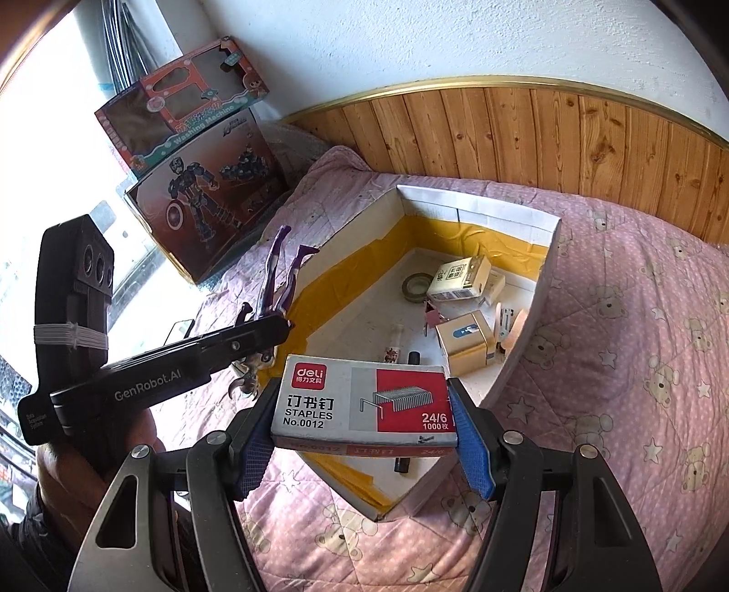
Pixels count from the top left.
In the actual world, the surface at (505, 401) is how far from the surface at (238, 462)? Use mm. 263
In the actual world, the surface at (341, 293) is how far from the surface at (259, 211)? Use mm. 592
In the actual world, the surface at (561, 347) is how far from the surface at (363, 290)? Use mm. 265
